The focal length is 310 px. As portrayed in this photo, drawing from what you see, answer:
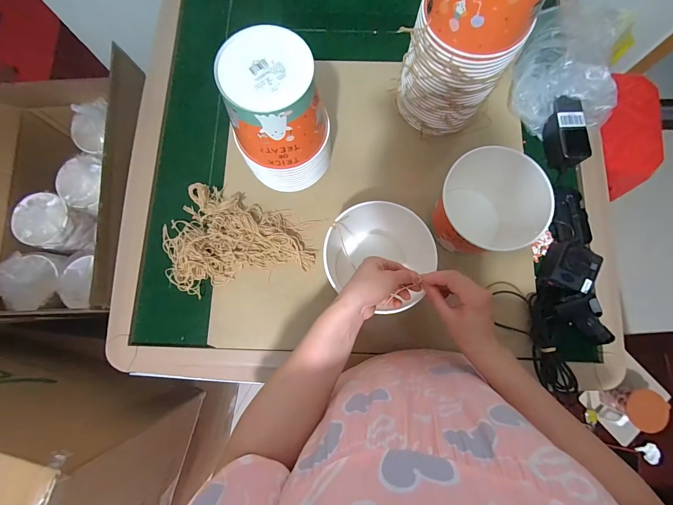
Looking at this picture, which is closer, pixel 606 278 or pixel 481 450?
pixel 481 450

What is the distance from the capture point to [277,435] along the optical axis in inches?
12.35

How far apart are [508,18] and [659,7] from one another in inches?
44.29

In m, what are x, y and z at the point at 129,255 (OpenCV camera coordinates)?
(-0.387, 0.005, 0.578)

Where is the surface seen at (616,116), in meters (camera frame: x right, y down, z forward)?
(0.783, -0.379, 0.863)

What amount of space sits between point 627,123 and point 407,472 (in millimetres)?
1093

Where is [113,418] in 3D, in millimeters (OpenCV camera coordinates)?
(-529, 395, 734)

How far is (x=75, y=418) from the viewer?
67.3cm

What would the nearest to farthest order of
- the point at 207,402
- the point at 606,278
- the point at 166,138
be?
the point at 606,278 < the point at 166,138 < the point at 207,402

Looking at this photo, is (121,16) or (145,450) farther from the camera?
(121,16)

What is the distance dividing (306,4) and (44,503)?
0.949m

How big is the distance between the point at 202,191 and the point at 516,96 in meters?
0.642

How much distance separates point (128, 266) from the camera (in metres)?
0.574

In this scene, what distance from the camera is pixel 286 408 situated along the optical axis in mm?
324

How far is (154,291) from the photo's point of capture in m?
0.577

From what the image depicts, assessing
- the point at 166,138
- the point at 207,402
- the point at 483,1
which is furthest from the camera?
the point at 207,402

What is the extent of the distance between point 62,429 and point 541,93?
119.0cm

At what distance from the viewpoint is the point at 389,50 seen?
2.295 feet

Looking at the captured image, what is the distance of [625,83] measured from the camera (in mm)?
851

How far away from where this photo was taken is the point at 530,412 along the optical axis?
0.346 m

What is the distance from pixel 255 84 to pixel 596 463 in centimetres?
59.1

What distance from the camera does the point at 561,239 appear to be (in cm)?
58.5

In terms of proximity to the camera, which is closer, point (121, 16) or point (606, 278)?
point (606, 278)
